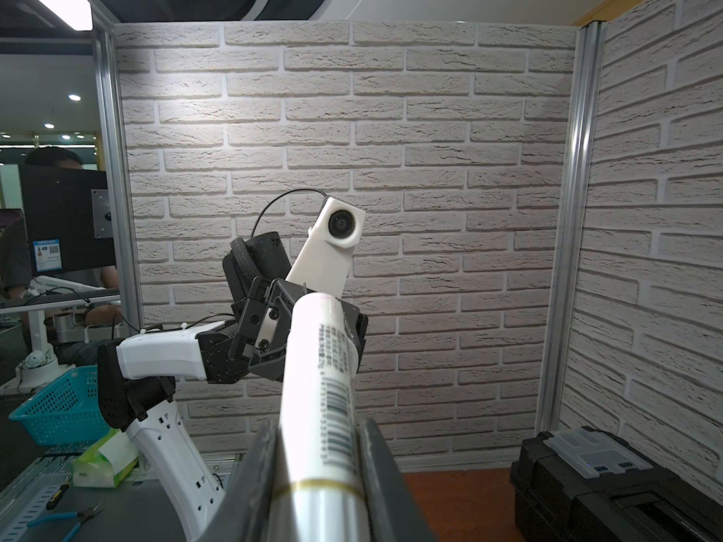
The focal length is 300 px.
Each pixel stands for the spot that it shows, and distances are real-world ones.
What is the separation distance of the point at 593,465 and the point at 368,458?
665mm

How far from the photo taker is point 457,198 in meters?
0.76

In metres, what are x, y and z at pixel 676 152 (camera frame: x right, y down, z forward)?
(0.552, -0.197, 0.621)

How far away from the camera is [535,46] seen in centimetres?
73.5

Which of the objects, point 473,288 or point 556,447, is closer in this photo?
point 556,447

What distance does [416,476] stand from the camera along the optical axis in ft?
2.46

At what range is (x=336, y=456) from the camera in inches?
3.04

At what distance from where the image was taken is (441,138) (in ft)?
2.39

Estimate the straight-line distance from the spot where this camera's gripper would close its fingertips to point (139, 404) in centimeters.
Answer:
44.6

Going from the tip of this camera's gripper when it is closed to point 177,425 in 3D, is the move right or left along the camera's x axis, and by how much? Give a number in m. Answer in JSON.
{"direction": "left", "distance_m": 0.277}

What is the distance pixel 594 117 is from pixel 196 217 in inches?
36.50

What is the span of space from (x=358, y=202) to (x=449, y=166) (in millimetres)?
227

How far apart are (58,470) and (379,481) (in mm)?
1031

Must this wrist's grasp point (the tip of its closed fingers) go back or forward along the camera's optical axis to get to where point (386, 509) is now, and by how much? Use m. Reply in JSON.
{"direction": "back", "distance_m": 0.031}

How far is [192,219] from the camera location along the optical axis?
2.113ft

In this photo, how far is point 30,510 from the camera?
21.97 inches

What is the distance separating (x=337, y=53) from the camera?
0.65 meters

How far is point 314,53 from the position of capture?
0.64 meters

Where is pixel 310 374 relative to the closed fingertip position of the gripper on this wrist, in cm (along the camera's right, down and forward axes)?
(-0.5, -1.8, 0.2)

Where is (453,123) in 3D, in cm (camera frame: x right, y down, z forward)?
(20.2, -31.6, 72.6)

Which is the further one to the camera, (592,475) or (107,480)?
(107,480)

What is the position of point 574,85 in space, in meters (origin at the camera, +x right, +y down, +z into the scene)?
(0.479, -0.399, 0.765)

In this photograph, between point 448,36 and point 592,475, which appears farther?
point 448,36

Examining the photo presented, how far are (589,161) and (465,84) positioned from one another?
33.5cm

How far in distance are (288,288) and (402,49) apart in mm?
662
